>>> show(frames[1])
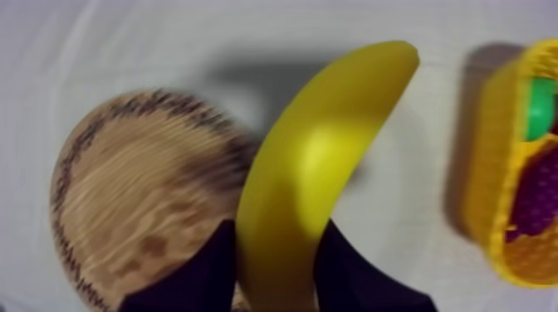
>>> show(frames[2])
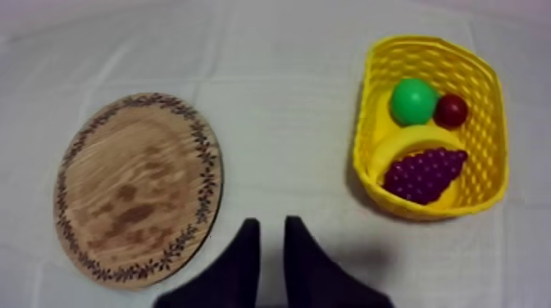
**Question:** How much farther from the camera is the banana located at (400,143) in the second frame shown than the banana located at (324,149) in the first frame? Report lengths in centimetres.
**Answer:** 28.3

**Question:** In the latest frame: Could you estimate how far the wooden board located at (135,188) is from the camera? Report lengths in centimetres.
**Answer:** 43.0

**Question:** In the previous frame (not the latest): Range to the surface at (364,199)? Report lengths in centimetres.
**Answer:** 31.3

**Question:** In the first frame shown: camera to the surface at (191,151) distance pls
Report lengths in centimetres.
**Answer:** 31.5

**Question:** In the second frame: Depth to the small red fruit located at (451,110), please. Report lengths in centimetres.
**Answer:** 38.4

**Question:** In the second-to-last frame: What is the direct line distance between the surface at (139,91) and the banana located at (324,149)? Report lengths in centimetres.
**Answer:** 28.1

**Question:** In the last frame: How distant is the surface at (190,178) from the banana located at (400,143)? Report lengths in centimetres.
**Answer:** 27.9

